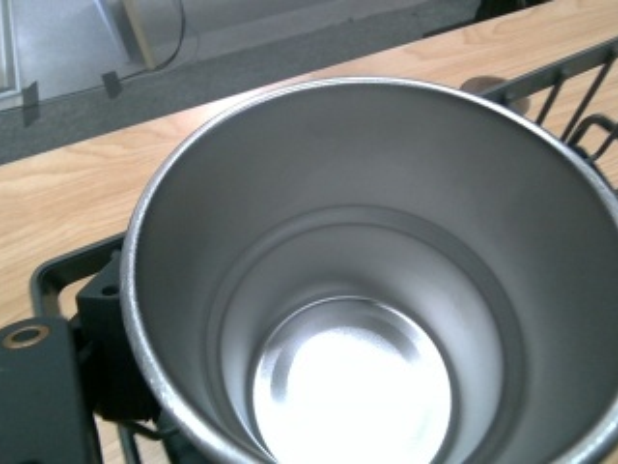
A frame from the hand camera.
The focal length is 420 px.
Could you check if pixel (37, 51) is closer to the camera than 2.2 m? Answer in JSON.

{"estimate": true}

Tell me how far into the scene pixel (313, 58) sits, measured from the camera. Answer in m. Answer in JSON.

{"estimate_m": 1.45}

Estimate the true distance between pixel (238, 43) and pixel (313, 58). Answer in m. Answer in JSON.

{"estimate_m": 0.29}

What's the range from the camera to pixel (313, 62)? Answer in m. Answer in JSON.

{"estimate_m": 1.44}

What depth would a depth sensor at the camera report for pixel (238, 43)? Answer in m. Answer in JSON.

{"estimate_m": 1.51}

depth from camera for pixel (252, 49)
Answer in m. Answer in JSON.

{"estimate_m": 1.49}

